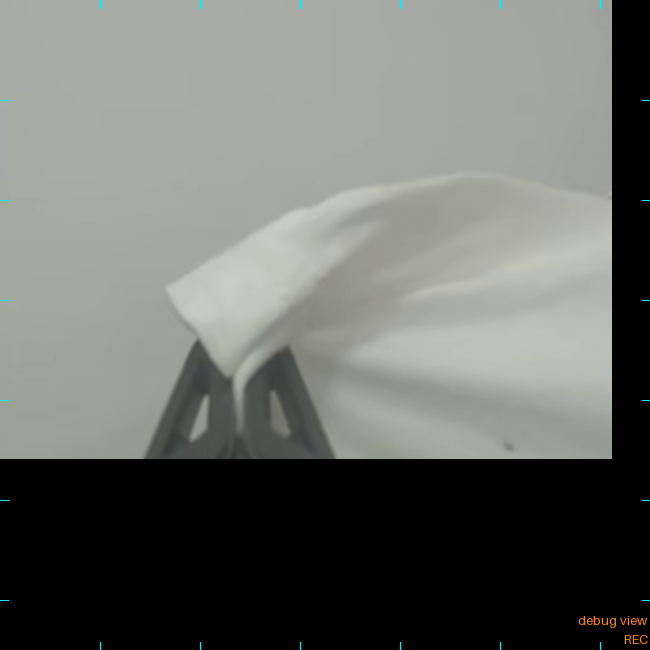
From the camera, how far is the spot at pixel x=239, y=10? Along the camera's viewing axis, the spot at pixel x=239, y=10 is 42.1cm out.
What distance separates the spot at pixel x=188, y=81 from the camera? The spot at pixel x=188, y=81 sits 42.6cm from the camera.
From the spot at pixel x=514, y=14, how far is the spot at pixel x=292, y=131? The spot at pixel x=514, y=14 and the spot at pixel x=292, y=131 are 15.7cm apart.
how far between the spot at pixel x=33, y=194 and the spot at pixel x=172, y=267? The segment joining the spot at pixel x=33, y=194 and the spot at pixel x=172, y=267 has a length of 10.1cm.
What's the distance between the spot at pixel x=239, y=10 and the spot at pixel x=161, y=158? Going straight from the spot at pixel x=239, y=10 to the spot at pixel x=161, y=158 covers 10.3cm.
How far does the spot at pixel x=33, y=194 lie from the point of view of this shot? The range from the camera to the spot at pixel x=33, y=194 is 42.9cm.
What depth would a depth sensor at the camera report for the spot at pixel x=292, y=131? From where the picture was taken, the spot at pixel x=292, y=131 is about 44.0cm away.
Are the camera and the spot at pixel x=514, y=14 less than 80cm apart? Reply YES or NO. YES.
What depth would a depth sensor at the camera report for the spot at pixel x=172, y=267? The distance from the camera to the spot at pixel x=172, y=267 comes out to 44.9cm.
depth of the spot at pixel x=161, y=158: The image puts the spot at pixel x=161, y=158 at a depth of 43.4cm.
